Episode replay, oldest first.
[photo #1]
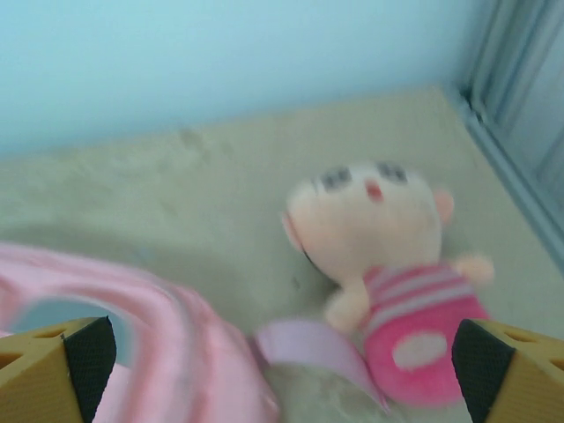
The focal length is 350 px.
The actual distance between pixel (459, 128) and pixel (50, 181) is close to fifty-one centimetres.
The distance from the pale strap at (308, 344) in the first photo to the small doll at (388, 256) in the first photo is eight centimetres.
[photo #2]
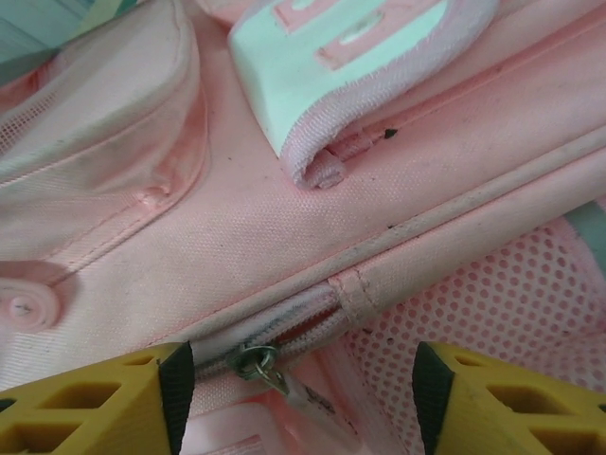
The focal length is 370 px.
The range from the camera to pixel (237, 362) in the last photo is nine centimetres.
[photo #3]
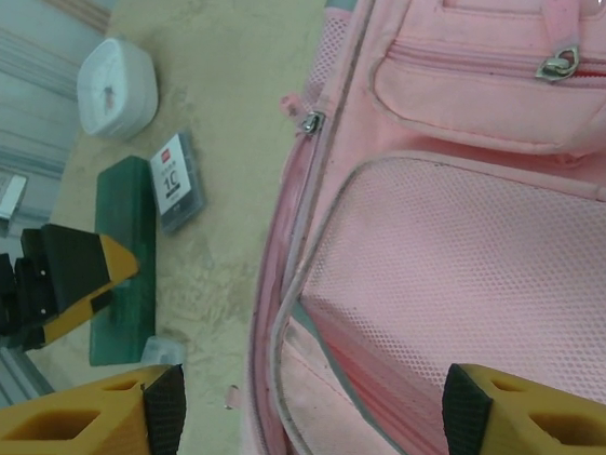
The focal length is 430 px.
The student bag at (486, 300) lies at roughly sixteen centimetres from the camera.
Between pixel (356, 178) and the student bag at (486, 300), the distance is eight centimetres.
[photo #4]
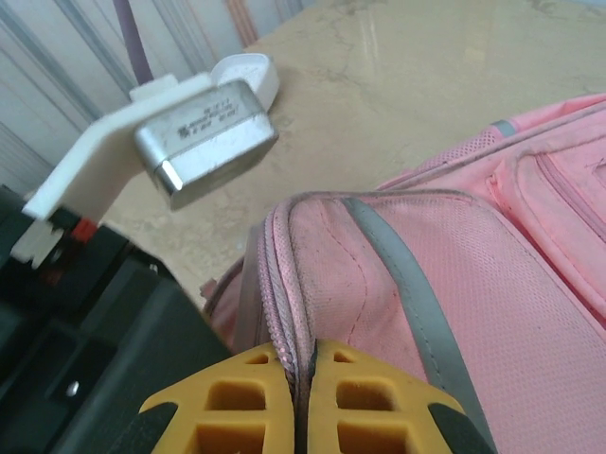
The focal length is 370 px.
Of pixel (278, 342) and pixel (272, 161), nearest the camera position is pixel (278, 342).
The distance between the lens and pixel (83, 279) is ten centimetres.
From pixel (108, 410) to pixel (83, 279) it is three centimetres.
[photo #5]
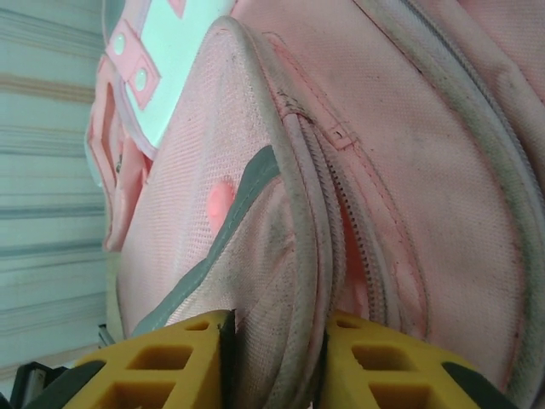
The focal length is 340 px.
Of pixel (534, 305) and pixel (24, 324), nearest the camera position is pixel (534, 305).
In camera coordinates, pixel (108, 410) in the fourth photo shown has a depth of nine centimetres.
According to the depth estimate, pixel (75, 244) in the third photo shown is thirty centimetres from the camera.
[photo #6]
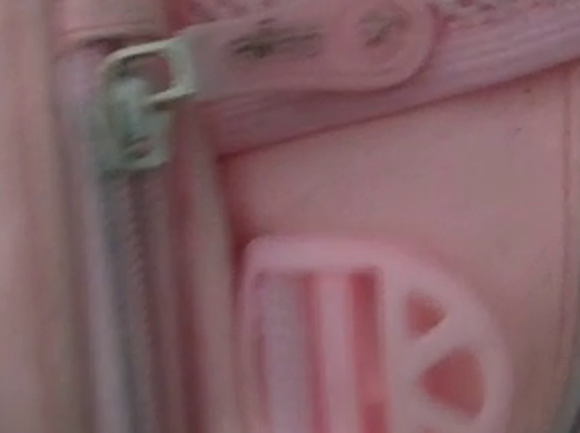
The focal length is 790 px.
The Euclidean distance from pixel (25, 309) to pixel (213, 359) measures three centimetres.
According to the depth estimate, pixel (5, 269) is eleven centimetres from the camera.
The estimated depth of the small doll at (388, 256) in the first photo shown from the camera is twenty-three centimetres.
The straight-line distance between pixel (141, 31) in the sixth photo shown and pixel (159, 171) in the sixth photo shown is two centimetres.
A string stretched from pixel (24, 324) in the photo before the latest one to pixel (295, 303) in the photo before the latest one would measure seventy-five centimetres.
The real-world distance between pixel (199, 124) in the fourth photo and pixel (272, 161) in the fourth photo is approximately thirty-one centimetres.
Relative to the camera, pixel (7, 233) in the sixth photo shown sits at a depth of eleven centimetres.
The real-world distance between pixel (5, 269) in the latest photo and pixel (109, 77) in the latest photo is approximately three centimetres.
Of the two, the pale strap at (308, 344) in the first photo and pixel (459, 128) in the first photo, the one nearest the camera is the pale strap at (308, 344) in the first photo.
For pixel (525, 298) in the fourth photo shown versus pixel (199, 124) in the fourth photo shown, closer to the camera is pixel (199, 124) in the fourth photo shown.
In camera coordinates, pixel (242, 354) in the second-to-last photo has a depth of eight centimetres.
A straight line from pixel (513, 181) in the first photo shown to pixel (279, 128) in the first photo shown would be twenty-seven centimetres long.
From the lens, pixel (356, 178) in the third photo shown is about twenty-one centimetres away.
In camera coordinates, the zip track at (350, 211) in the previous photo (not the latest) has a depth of eight centimetres.
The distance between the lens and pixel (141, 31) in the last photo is eleven centimetres.
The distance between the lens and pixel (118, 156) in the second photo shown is nine centimetres.
